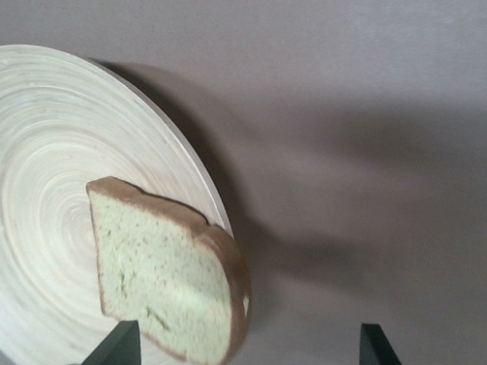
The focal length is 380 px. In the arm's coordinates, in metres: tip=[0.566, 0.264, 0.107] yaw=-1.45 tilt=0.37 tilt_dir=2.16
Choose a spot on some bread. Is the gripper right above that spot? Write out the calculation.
Bread: at (173, 274)
Going straight down, the gripper lands at: (310, 242)
Offset right in the image ≈ -0.087 m
Offset up in the image ≈ -0.019 m
Image right, in the arm's axes = (cos(yaw), sin(yaw)) = (cos(-1.45), sin(-1.45)) = (0.121, -0.993)
Image up, in the arm's axes = (-sin(yaw), cos(yaw)) = (0.993, 0.121)
Move = offset right × image right + offset up × image up = -0.087 × (0.121, -0.993) + (-0.019) × (0.993, 0.121) = (-0.029, 0.084) m
Target = tip + move = (0.566, 0.264) + (-0.029, 0.084) = (0.537, 0.348) m
Length of the move = √((-0.029)² + 0.084²) = 0.089 m
Lined up (within 0.02 m)? 0.089 ≥ 0.02, so no
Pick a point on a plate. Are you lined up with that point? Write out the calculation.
Plate: at (55, 124)
Going straight down, the gripper lands at: (310, 242)
Offset right in the image ≈ -0.192 m
Offset up in the image ≈ 0.080 m
Image right, in the arm's axes = (cos(yaw), sin(yaw)) = (cos(-1.45), sin(-1.45)) = (0.121, -0.993)
Image up, in the arm's axes = (-sin(yaw), cos(yaw)) = (0.993, 0.121)
Move = offset right × image right + offset up × image up = -0.192 × (0.121, -0.993) + 0.080 × (0.993, 0.121) = (0.056, 0.200) m
Target = tip + move = (0.566, 0.264) + (0.056, 0.200) = (0.622, 0.464) m
Length of the move = √(0.056² + 0.200²) = 0.208 m
Lined up (within 0.02 m)? 0.208 ≥ 0.02, so no
